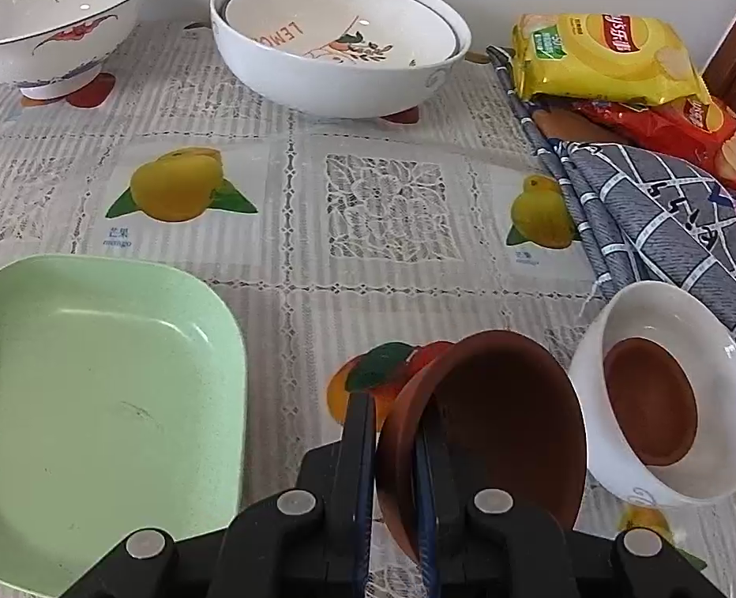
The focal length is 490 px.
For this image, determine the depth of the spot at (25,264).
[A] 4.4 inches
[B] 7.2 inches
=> [B] 7.2 inches
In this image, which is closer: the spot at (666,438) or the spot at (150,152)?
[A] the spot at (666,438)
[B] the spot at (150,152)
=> [A] the spot at (666,438)
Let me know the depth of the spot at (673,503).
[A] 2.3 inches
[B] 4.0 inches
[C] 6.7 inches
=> [C] 6.7 inches
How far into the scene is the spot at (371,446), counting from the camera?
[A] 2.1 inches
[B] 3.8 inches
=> [B] 3.8 inches
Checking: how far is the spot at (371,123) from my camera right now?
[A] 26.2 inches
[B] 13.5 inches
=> [B] 13.5 inches
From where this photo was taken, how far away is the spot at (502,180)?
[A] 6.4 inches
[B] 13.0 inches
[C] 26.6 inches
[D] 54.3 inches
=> [B] 13.0 inches
